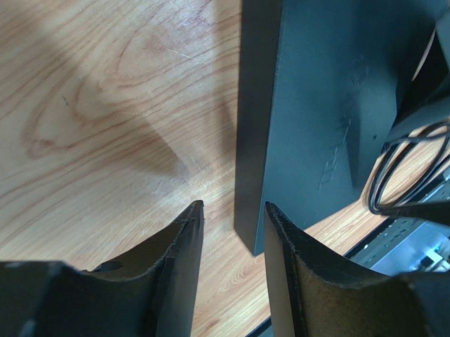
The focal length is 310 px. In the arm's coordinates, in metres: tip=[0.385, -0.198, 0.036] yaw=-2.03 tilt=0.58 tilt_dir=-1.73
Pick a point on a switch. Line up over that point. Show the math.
Switch: pixel (311, 119)
Where the gripper would land: (208, 179)
Error right in the picture ≈ 0.041 m
Error up in the picture ≈ 0.038 m
Picture right, in the arm's axes = (cos(yaw), sin(yaw)) = (cos(-2.03), sin(-2.03)) = (-0.443, -0.896)
Picture up, in the arm's axes = (-sin(yaw), cos(yaw)) = (0.896, -0.443)
Move = error right * picture right + error up * picture up = 0.041 * (-0.443, -0.896) + 0.038 * (0.896, -0.443) = (0.016, -0.054) m
Target = tip + move = (0.385, -0.198) + (0.016, -0.054) = (0.401, -0.252) m
Distance to move = sqrt(0.016^2 + (-0.054)^2) = 0.056 m
Lined up before moving (within 0.02 m)? 0.056 >= 0.02, so no
